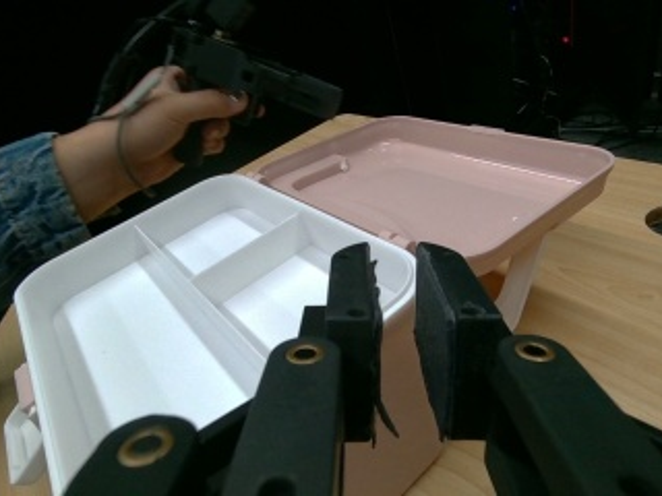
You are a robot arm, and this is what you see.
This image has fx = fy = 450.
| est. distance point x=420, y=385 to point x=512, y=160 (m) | 0.197 |
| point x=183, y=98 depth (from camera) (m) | 0.350 |
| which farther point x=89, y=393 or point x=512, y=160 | point x=512, y=160 |
